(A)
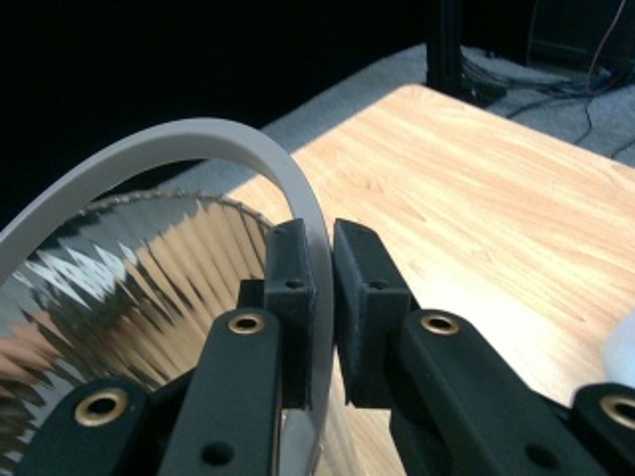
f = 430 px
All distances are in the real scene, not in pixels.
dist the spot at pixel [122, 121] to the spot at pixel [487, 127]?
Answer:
98.2 cm
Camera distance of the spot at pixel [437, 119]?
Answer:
62.0 cm
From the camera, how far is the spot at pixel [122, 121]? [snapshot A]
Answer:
116.4 cm
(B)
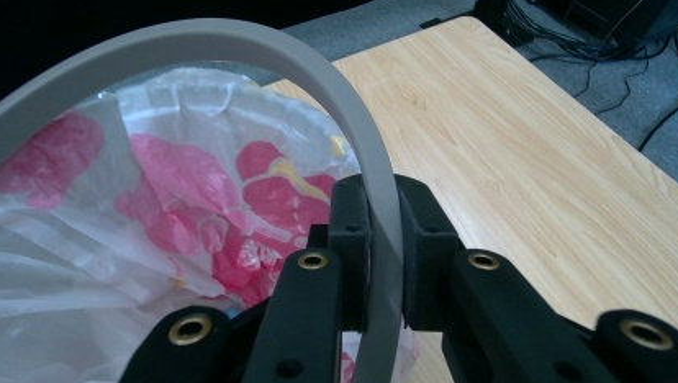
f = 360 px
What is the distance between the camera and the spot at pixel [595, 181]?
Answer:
42.7 cm
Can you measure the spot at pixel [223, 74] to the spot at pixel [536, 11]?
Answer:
171.8 cm
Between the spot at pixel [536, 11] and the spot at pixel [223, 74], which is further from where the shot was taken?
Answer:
the spot at pixel [536, 11]
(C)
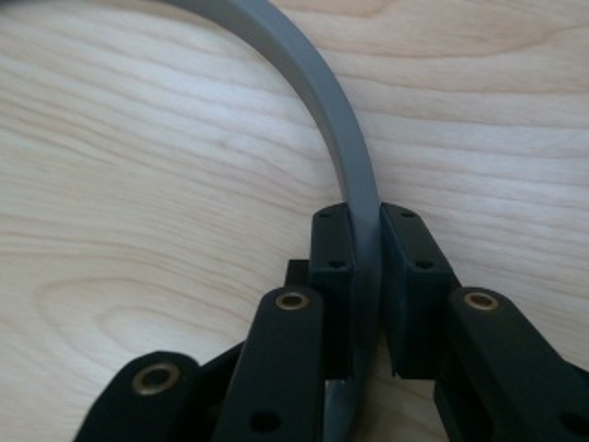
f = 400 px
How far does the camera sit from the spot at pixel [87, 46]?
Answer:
14.4 cm
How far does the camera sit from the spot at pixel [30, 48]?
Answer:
14.7 cm
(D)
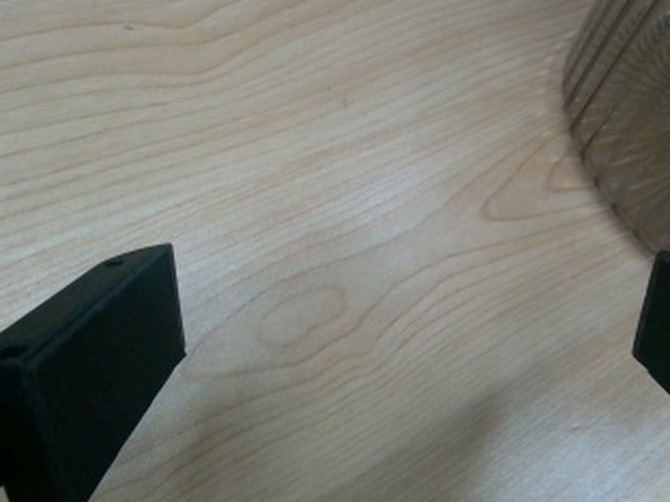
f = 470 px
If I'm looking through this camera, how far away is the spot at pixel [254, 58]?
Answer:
17.0 cm
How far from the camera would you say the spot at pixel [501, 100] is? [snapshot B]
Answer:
50.6 cm
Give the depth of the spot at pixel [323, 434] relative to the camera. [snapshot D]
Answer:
11.1 cm
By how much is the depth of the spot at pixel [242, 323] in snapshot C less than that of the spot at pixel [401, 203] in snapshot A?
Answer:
41.2 cm
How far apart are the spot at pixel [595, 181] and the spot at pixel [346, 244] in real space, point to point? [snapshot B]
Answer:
46.8 cm
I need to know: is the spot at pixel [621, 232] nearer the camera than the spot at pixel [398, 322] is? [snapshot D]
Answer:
no
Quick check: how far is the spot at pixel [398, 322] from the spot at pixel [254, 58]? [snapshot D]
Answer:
10.9 cm
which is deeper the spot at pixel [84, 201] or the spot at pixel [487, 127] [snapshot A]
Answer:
the spot at pixel [487, 127]
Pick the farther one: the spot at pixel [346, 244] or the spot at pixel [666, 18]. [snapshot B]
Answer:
the spot at pixel [666, 18]
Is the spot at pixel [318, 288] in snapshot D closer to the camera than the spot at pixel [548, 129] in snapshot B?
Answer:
yes
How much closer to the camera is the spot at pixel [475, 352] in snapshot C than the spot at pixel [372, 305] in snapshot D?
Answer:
6.9 cm
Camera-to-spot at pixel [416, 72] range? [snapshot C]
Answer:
12.5 cm
